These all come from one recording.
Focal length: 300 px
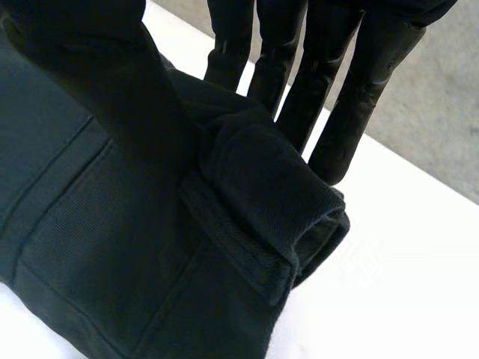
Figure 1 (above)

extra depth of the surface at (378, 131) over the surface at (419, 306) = 8.7 inches
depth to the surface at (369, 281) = 15.5 inches
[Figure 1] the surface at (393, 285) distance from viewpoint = 15.5 inches
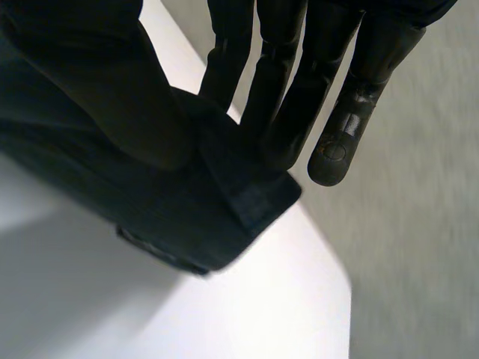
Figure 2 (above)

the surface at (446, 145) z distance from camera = 20.0 inches
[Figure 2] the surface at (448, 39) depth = 18.7 inches
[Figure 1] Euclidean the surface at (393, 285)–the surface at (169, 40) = 24.6 inches
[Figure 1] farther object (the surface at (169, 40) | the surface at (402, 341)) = the surface at (169, 40)
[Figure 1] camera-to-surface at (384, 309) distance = 14.6 inches
